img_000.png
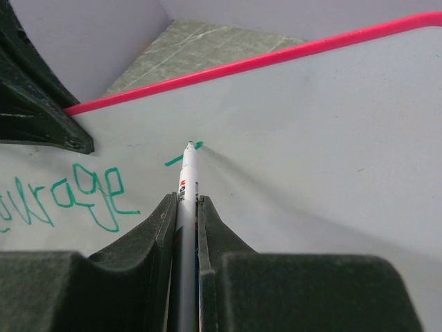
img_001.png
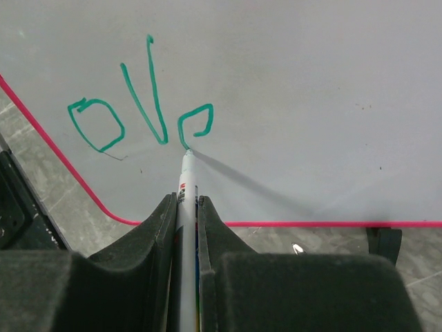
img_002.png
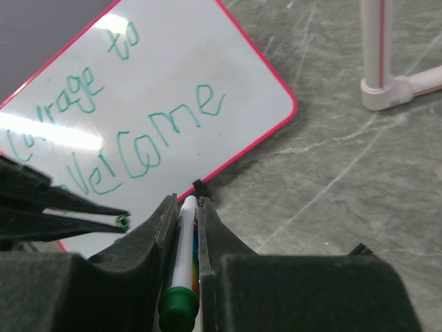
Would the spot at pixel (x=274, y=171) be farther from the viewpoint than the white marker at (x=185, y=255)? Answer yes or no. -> Yes.
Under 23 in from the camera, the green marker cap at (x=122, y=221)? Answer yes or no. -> Yes.
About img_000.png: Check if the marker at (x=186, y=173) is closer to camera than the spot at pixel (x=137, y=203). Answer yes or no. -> Yes.
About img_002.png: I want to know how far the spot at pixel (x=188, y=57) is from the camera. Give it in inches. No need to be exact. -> The depth is 17 in.
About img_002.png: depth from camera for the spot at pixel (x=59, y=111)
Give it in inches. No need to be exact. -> The camera is 18 in from the spot at pixel (x=59, y=111).
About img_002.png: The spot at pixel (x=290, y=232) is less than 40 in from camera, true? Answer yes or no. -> Yes.
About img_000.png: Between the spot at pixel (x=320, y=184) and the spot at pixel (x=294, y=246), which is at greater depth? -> The spot at pixel (x=294, y=246), it's more distant.
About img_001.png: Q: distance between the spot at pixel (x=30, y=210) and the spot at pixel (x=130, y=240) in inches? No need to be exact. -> approx 12 in
